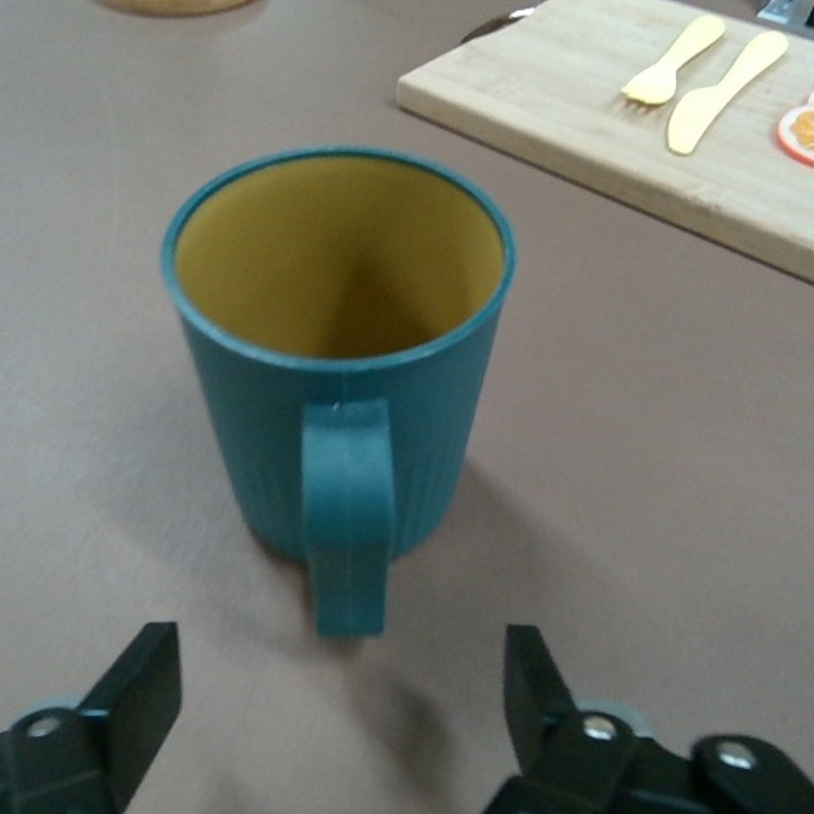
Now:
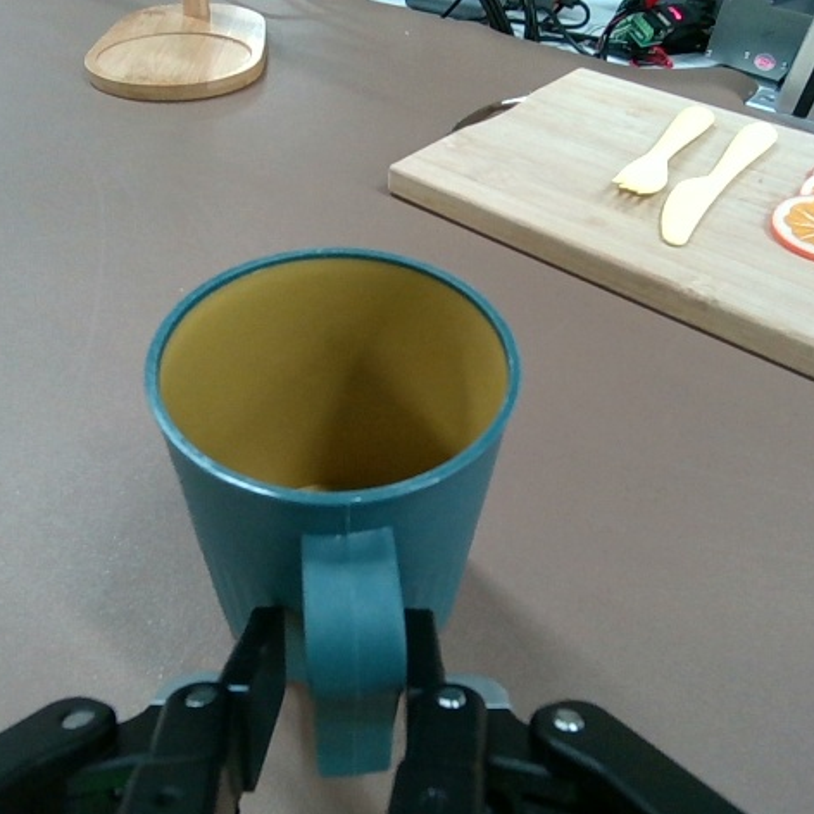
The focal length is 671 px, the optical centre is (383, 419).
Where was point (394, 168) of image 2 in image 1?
[402, 80]
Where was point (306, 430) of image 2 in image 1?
[327, 320]
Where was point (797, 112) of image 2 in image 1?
[810, 23]
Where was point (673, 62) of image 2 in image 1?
out of view
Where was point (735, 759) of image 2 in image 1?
[721, 608]
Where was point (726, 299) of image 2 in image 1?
[729, 205]
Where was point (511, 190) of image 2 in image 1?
[519, 102]
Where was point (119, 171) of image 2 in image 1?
[128, 86]
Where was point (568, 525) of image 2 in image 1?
[572, 412]
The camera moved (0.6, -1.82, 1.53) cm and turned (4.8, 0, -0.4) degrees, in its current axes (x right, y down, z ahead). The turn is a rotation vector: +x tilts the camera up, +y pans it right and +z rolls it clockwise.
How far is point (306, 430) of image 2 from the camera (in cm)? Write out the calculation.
Match in image 1: (327, 320)
Lens distortion: small
Without the rotation = (327, 320) rotated by (-4.8, 0, 0.4) degrees = (328, 376)
Parallax in y = 376 - 430 = -54 px
Pixels from centre = 376 - 419 = -43 px
Depth = (focal length × move down - pixels from centre × move ahead) / parallax = (671 × (-1.82) - (-43) × 1.53) / (-54) = (-1221.22 - (-65.79)) / (-54) = -1155.43 / (-54) = 21.4 cm
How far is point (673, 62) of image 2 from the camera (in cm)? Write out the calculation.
Match in image 1: out of view, so can't triangulate
Depth ≈ 60.8 cm
